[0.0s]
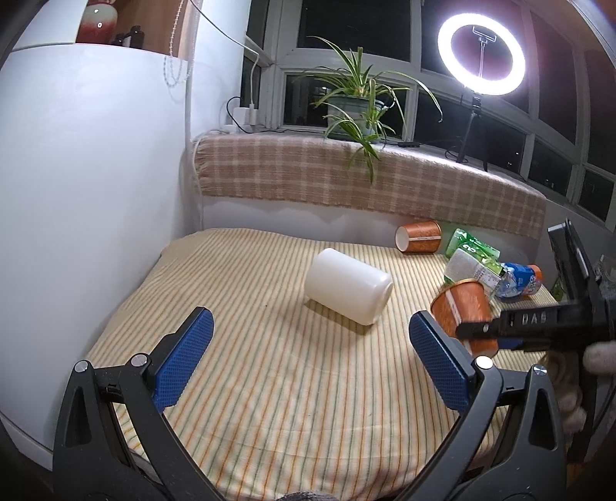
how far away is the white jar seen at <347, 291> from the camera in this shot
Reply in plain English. Roughly 11 inches from the viewpoint.
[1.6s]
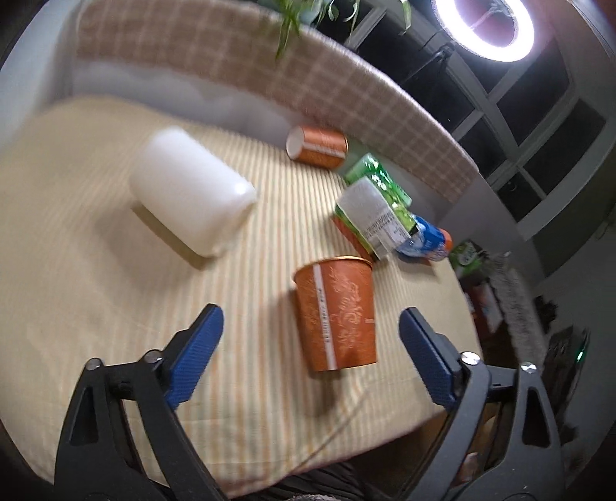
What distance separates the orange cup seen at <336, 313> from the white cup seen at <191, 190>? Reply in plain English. roughly 5 inches
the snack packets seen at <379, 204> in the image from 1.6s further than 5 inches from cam Yes.
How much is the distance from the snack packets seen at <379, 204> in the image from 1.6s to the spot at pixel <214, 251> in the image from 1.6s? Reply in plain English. Approximately 8 inches.
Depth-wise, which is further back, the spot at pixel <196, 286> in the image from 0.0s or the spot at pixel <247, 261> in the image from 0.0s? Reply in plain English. Farther: the spot at pixel <247, 261> in the image from 0.0s
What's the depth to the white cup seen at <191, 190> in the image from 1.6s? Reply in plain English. Somewhere near 6 inches.
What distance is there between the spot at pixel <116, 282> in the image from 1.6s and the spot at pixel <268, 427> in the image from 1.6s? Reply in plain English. Best guess: 6 inches.
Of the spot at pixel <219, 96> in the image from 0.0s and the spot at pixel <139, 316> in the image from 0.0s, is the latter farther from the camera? No.
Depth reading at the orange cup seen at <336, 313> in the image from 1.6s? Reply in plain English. I'd estimate 7 inches.
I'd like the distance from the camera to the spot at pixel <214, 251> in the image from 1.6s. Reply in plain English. Close to 7 inches.
